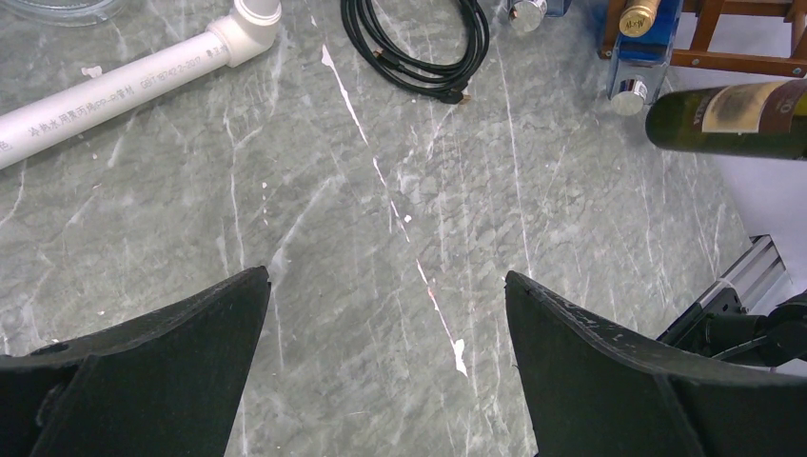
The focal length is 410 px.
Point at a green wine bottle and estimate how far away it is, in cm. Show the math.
Position in the image: (743, 119)
Edge pixels: (726, 87), (726, 153)
Size in pixels = 153 − 87 = 66 px
Physical size ≈ 7.1 cm
Depth = focal length × physical size / size in pixels = 410 × 7.1 / 66 = 44.1 cm
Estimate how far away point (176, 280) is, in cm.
28.3
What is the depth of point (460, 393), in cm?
36.6
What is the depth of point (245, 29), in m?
0.304
